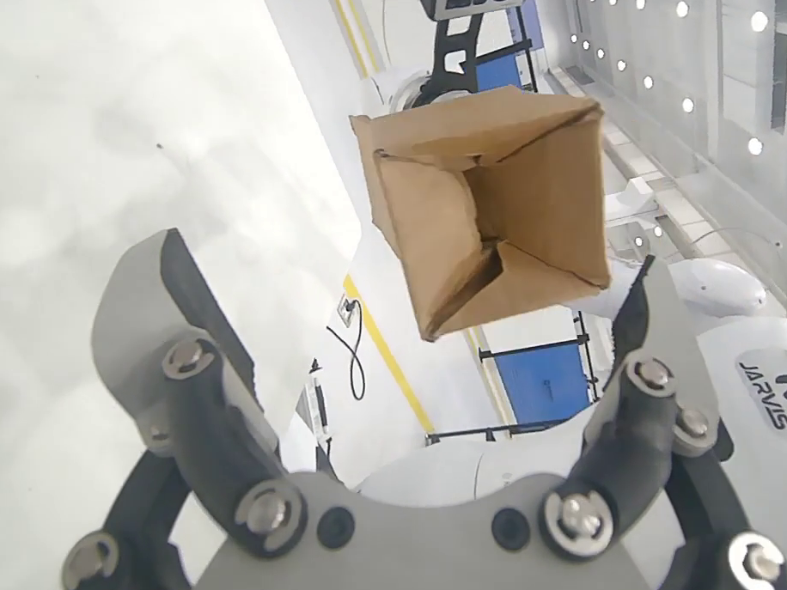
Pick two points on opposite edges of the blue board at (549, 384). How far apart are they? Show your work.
Real size ≈ 69.8 cm
Endpoints: (507, 391), (585, 379)
Size in the image = sqrt((585 - 507)^2 + (391 - 379)^2) = 79 px
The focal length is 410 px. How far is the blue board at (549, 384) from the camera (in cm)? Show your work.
Depth = focal length * real size / size in the image = 410 * 69.8 / 79 = 362.3 cm
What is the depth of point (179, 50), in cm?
43.5
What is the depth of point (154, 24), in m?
0.405
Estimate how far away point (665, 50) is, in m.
5.984
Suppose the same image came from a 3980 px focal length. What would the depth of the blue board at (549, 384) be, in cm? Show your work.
Depth = focal length * real size / size in the image = 3980 * 69.8 / 79 = 3516.5 cm
